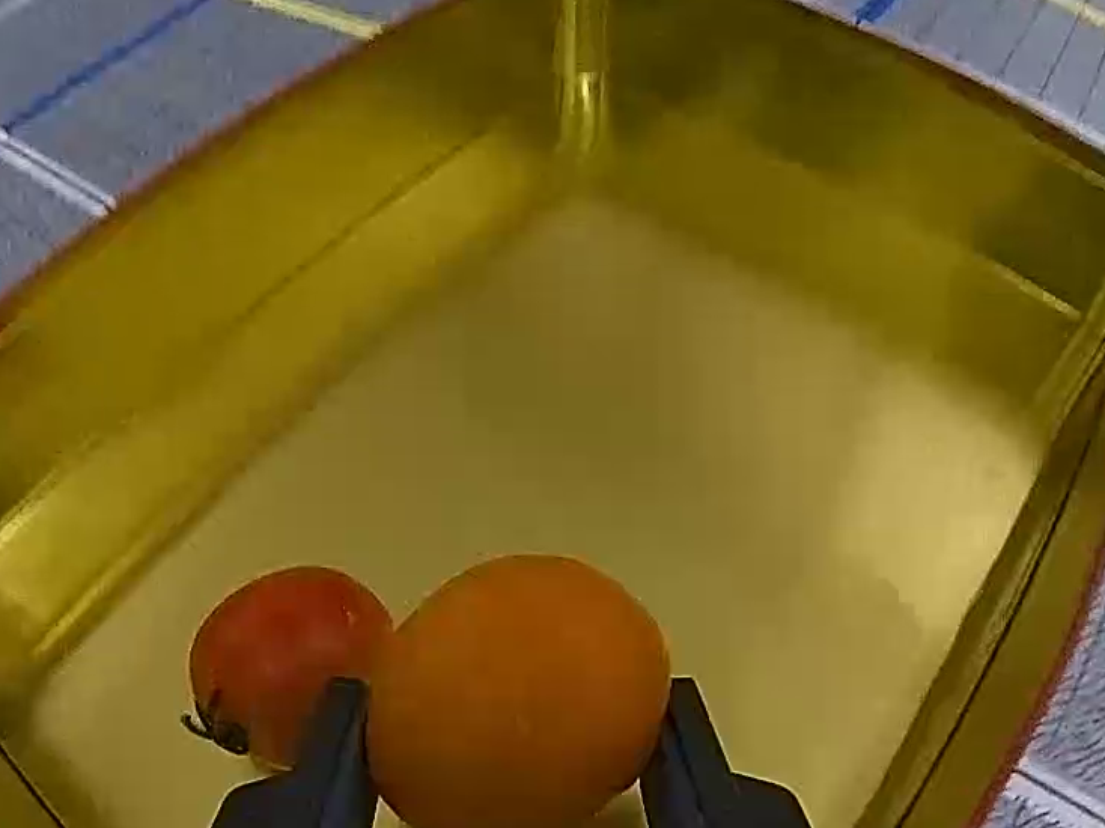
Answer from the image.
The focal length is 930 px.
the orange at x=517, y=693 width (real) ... 3.8 cm.
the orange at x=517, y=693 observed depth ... 9.9 cm.
